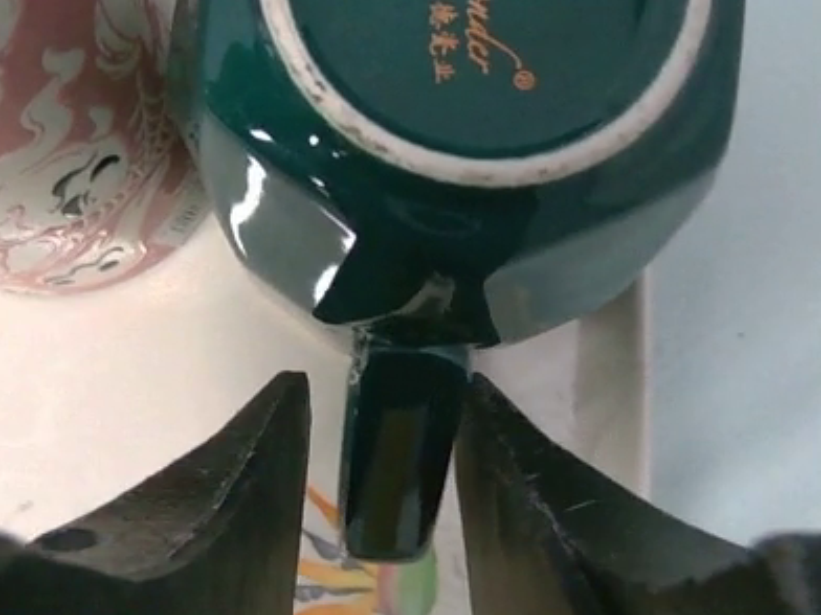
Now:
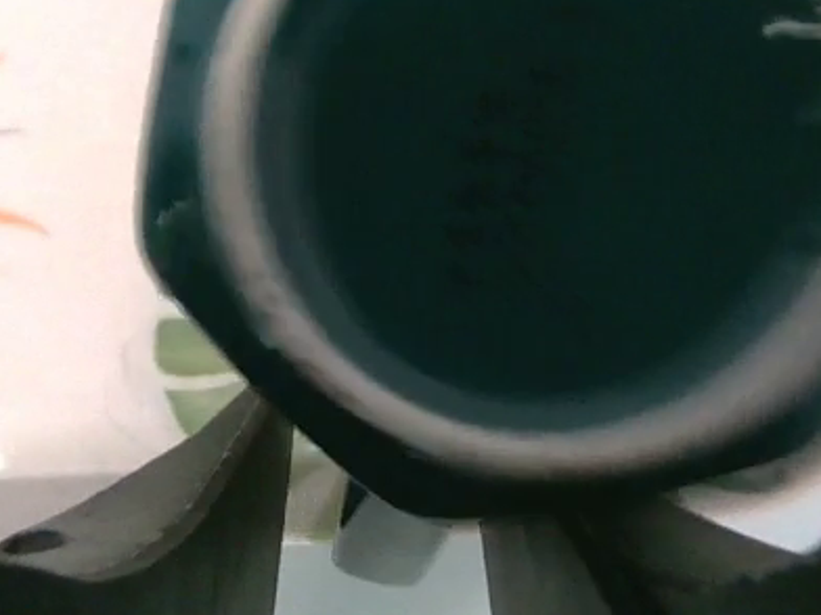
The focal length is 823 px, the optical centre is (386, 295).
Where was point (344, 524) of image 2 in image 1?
out of view
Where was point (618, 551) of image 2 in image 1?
on the gripper
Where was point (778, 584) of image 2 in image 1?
on the gripper
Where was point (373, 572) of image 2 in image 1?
out of view
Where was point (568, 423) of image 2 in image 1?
moved
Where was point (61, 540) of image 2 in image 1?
on the gripper
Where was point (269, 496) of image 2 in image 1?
on the gripper
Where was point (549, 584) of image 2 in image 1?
on the gripper
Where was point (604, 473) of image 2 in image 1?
on the gripper
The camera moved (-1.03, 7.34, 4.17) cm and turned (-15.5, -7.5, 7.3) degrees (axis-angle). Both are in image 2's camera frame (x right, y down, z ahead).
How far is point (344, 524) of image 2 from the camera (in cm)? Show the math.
In image 1: out of view, so can't triangulate
Estimated depth ≈ 18.6 cm
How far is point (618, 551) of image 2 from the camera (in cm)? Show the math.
In image 1: it moves with the camera, so can't triangulate
Estimated depth ≈ 7.1 cm
